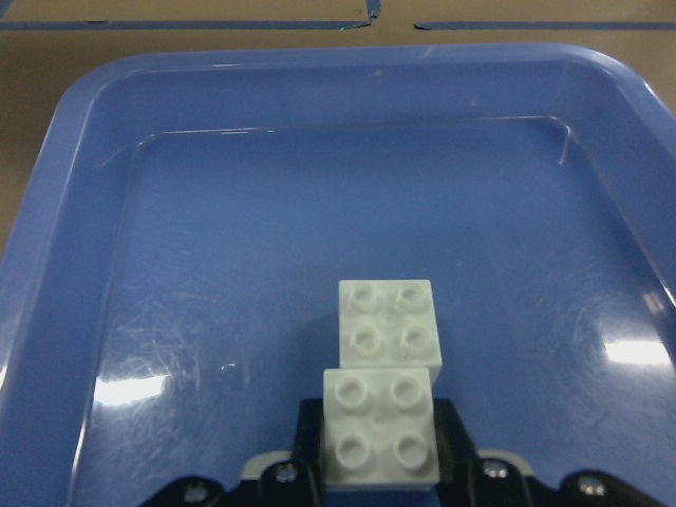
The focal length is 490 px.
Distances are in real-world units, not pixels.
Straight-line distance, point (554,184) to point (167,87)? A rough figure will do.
The segment joining point (554,184) and point (167,87) has a length of 19 cm.

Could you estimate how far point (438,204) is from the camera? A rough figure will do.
The camera is separated from point (438,204) by 22 cm.

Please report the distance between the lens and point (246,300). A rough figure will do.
The range from the camera to point (246,300) is 19 cm.

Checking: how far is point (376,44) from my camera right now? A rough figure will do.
The camera is separated from point (376,44) by 30 cm.

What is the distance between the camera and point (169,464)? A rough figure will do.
The camera sees point (169,464) at a depth of 15 cm.

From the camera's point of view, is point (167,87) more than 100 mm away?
yes

